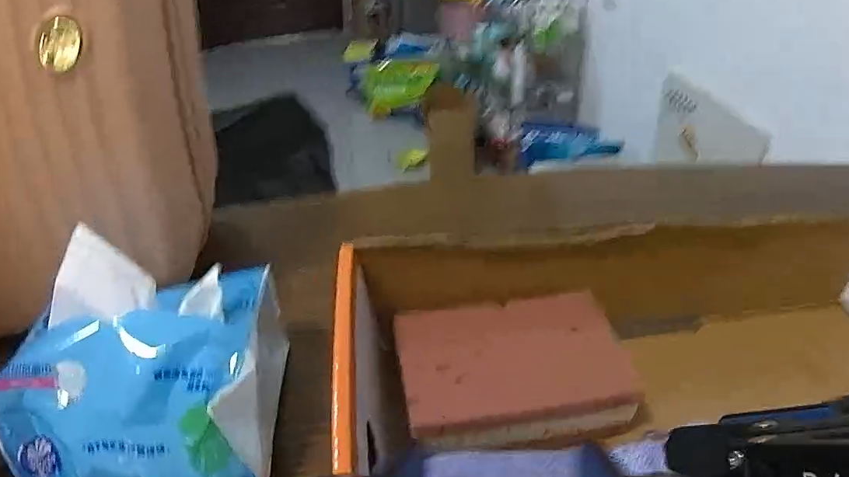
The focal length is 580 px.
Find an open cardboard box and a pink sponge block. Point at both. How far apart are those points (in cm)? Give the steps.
Open cardboard box: pixel (585, 248), depth ≈ 28.1 cm
Pink sponge block: pixel (515, 365), depth ≈ 25.1 cm
Gap in the image plane ≈ 6.4 cm
Depth gap = 28.1 − 25.1 = 3.0 cm
Total distance = √(gap in the image plane² + depth gap²) = √(6.4² + 3.0²) = 7.1 cm
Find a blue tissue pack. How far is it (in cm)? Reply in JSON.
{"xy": [134, 390], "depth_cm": 19.5}
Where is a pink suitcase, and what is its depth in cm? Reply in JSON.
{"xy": [25, 116], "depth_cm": 20.2}
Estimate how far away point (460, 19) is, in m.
2.258
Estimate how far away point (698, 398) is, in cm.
28.0
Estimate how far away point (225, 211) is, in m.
0.408
